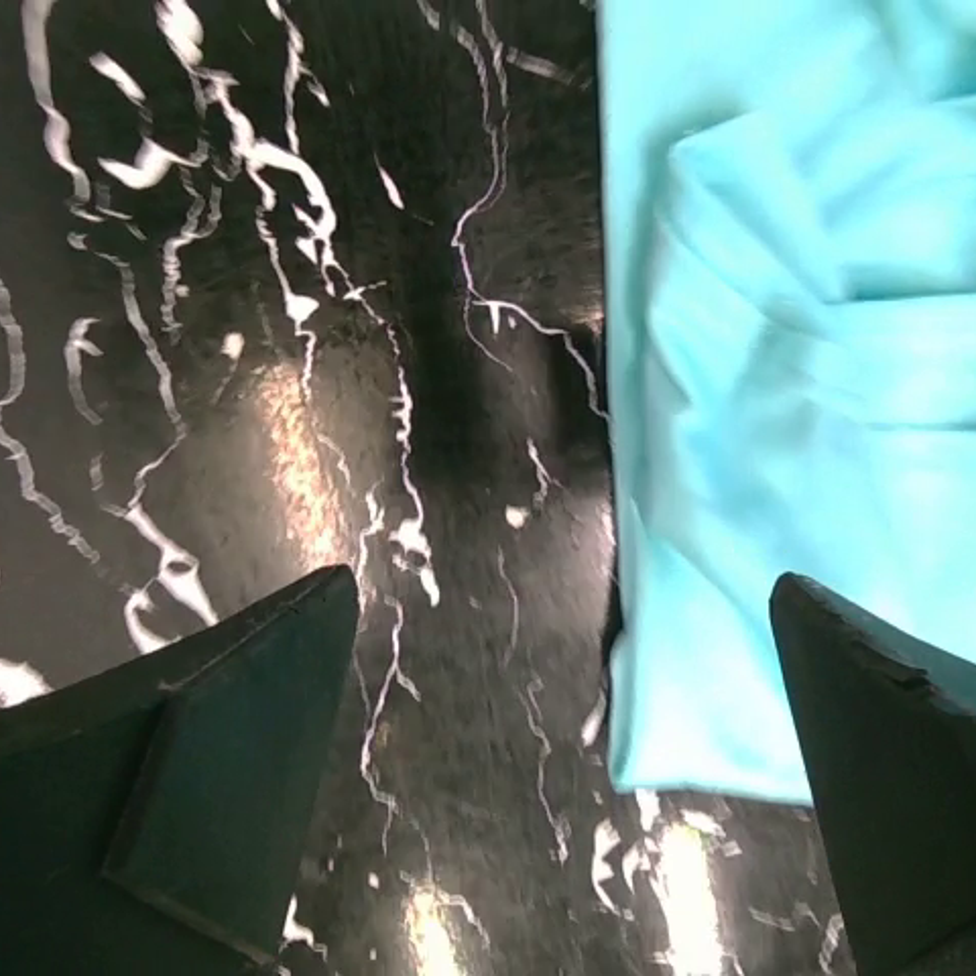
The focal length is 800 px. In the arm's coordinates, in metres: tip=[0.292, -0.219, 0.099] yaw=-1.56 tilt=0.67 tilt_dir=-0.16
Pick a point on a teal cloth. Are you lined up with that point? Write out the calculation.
Teal cloth: pixel (918, 232)
Spot straight below the gripper: (527, 499)
Offset right in the picture ≈ 0.105 m
Offset up in the picture ≈ 0.077 m
Picture right, in the arm's axes = (cos(yaw), sin(yaw)) = (cos(-1.56), sin(-1.56)) = (0.011, -1.000)
Picture up, in the arm's axes = (-sin(yaw), cos(yaw)) = (1.000, 0.011)
Move = offset right · picture right + offset up · picture up = 0.105 · (0.011, -1.000) + 0.077 · (1.000, 0.011) = (0.078, -0.104) m
Goal = tip + move = (0.292, -0.219) + (0.078, -0.104) = (0.370, -0.323) m
Distance to move = √(0.078² + (-0.104)²) = 0.130 m
Lined up (within 0.02 m)? 0.130 ≥ 0.02, so no
